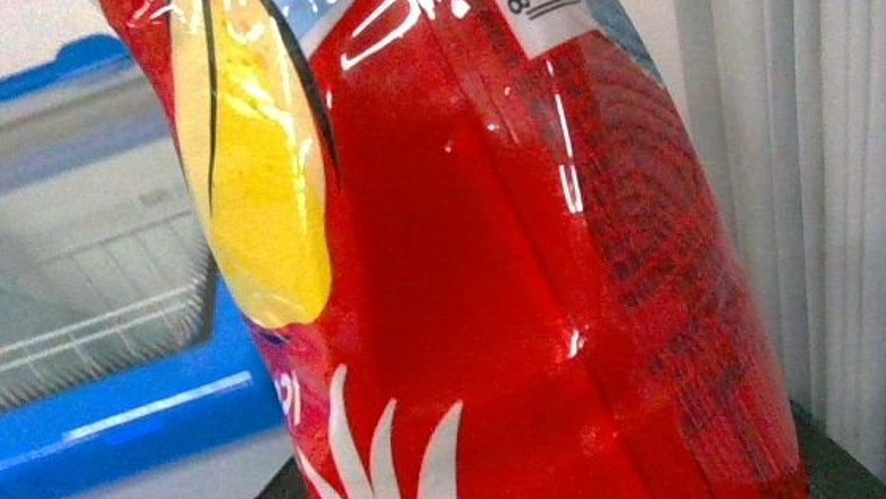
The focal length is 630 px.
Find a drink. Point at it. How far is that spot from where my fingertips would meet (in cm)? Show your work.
Where the fingertips would meet: pixel (548, 359), depth ~ 10.0 cm
Drink: pixel (499, 275), depth ~ 6.0 cm
Ahead = object depth - fingertip depth = 6.0 - 10.0 = -4.0 cm
Right of the fingertips ~ -0.8 cm
Down from the fingertips ~ -1.7 cm
Distance = sqrt(ahead**2 + right**2 + down**2) = sqrt((-4.0)**2 + (-0.8)**2 + (-1.7)**2) = 4.4 cm
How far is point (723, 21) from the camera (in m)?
0.623
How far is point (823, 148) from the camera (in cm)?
51.9
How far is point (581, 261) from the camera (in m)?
0.060
